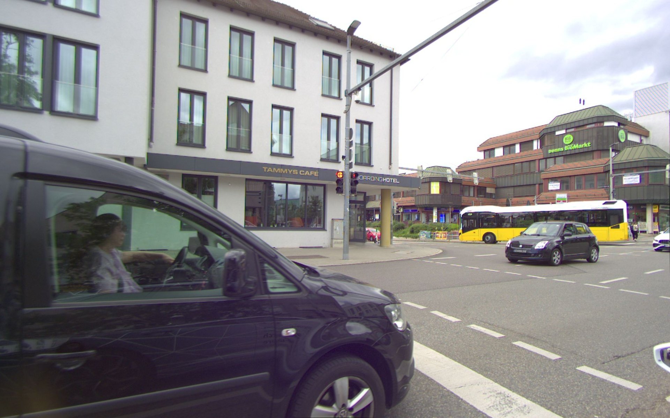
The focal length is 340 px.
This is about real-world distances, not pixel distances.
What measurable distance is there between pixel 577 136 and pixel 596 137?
2.24 m

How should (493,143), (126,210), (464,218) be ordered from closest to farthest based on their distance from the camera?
(126,210)
(464,218)
(493,143)

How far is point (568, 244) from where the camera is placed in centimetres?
1200

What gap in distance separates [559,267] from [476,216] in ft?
69.6

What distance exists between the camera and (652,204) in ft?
115

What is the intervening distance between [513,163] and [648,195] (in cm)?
2097

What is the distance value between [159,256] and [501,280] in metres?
7.37

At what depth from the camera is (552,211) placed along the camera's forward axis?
29795 millimetres

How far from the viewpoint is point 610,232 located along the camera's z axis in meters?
25.8

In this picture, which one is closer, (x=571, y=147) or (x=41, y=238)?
(x=41, y=238)

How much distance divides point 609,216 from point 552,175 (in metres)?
19.6

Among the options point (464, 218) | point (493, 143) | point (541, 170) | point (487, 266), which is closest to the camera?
point (487, 266)

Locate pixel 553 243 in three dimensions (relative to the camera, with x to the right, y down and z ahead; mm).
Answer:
(7349, 1034, 11676)

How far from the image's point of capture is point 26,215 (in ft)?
4.62

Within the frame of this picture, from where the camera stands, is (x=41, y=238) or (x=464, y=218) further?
(x=464, y=218)

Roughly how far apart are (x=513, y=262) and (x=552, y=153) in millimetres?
45791

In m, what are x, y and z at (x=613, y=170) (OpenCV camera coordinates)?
(29.67, -4.28, 36.95)

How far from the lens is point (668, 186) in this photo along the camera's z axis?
34.7 metres

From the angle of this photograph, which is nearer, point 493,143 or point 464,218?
point 464,218

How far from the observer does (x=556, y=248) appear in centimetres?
1169

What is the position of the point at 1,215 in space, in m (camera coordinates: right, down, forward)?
(-1.38, 0.02, 1.42)

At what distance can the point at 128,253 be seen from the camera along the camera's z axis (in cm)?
277

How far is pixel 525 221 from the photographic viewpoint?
2855cm
